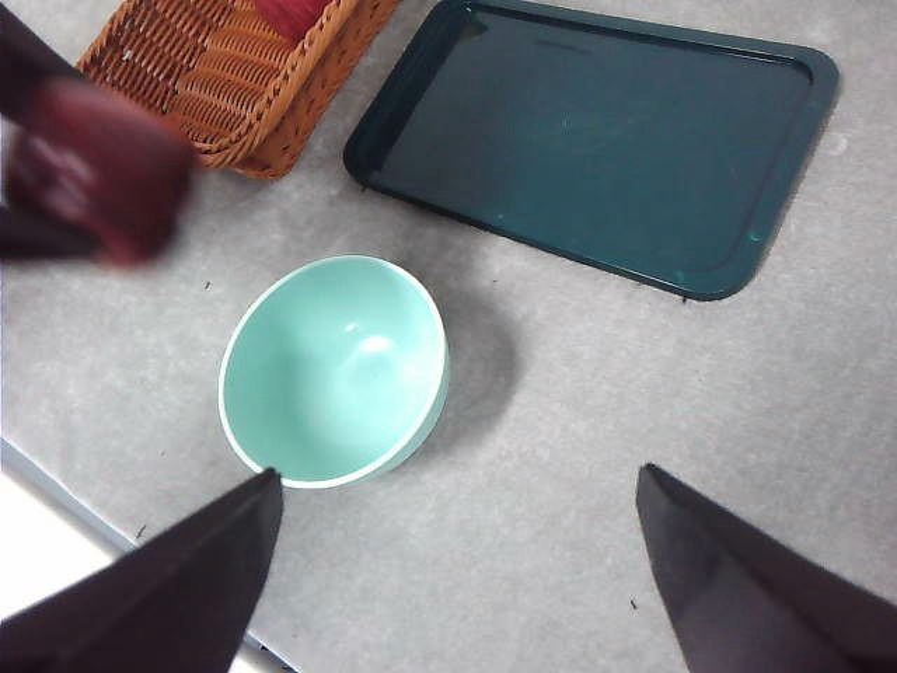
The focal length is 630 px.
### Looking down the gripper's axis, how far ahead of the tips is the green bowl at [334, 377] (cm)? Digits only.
23.0

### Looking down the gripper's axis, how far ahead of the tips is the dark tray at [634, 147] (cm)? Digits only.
27.6

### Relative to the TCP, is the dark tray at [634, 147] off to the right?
yes

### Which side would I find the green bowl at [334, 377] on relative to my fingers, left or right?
left

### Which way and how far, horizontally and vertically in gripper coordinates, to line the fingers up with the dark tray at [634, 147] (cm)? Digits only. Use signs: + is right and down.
10.0, -4.0

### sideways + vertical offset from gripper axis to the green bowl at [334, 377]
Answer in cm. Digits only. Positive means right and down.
-7.3, 8.4

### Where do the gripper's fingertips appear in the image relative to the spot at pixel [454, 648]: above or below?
above

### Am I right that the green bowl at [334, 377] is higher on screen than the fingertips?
yes

